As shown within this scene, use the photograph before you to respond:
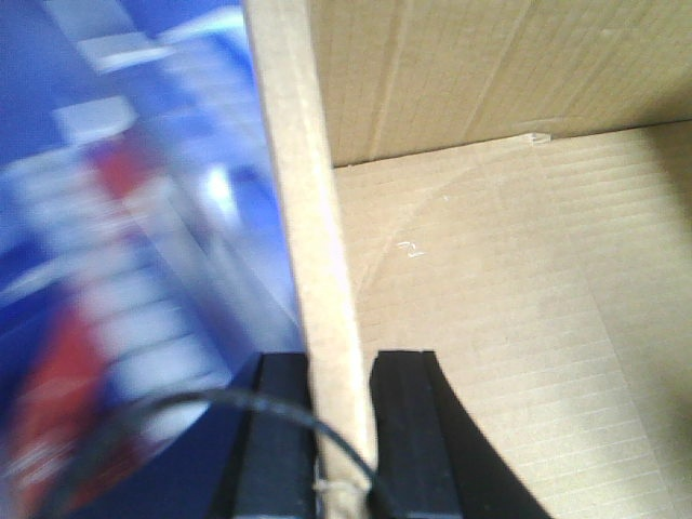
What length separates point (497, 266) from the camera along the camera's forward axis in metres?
0.30

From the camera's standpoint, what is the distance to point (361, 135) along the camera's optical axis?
28.1 centimetres

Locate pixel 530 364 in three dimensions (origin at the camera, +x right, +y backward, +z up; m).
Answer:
(0.104, -0.281, -0.069)

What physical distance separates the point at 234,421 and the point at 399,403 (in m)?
0.03

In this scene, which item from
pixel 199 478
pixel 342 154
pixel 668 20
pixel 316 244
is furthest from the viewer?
pixel 342 154

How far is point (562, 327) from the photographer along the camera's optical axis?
289 millimetres

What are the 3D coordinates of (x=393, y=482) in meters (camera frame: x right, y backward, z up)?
(0.008, -0.073, -0.034)

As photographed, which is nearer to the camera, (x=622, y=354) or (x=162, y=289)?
(x=622, y=354)

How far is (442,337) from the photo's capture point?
0.28 meters

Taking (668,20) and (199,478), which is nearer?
(199,478)

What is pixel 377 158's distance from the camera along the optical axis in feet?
1.02

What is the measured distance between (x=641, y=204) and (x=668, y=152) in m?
0.04

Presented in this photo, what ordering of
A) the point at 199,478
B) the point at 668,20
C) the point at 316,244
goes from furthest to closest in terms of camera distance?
the point at 668,20 → the point at 316,244 → the point at 199,478

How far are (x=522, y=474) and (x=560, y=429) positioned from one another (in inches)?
1.18

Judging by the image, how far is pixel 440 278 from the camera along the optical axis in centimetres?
29.4

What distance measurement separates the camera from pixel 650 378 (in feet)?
0.93

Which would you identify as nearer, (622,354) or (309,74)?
(309,74)

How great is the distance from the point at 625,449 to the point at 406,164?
188mm

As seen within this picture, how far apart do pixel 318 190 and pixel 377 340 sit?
20.4 centimetres

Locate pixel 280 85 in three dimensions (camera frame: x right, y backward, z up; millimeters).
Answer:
(-10, -98, 27)

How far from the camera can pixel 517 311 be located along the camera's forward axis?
29.0 centimetres

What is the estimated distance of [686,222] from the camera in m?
0.32

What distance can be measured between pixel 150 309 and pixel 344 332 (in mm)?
298
